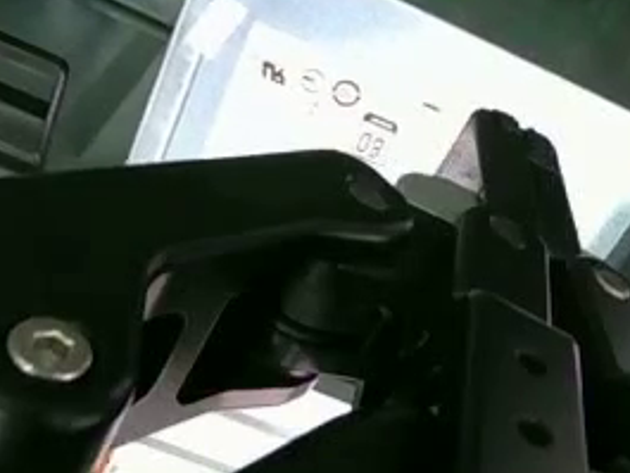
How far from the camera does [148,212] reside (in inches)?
3.84

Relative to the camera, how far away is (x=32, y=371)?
0.075m

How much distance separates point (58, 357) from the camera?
77mm

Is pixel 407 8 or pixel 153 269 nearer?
pixel 153 269

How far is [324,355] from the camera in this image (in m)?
0.112

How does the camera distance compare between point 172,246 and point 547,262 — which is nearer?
point 172,246

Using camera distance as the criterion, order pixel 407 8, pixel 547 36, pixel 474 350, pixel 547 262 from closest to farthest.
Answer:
1. pixel 474 350
2. pixel 547 262
3. pixel 407 8
4. pixel 547 36

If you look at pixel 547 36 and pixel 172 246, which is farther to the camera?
pixel 547 36

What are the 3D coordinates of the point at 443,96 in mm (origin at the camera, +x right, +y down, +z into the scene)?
(30, -32, 214)

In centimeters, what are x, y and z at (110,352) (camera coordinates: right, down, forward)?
(-1.6, 0.9, 7.9)

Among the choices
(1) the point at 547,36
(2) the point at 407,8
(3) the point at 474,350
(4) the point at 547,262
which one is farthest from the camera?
(1) the point at 547,36

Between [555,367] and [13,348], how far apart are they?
0.166 ft

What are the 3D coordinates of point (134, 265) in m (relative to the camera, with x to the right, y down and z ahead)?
(-0.016, 0.003, 0.090)

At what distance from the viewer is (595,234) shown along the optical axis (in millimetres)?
227

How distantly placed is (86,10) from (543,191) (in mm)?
266

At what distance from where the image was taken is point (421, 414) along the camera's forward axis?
0.092 metres

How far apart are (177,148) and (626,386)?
0.500 feet

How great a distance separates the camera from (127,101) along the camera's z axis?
0.322 meters

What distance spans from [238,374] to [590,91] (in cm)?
13.2

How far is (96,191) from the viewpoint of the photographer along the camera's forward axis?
0.098 metres

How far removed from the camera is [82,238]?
0.090m

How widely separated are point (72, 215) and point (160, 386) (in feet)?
0.068

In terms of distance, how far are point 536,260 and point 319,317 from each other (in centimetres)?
2.8
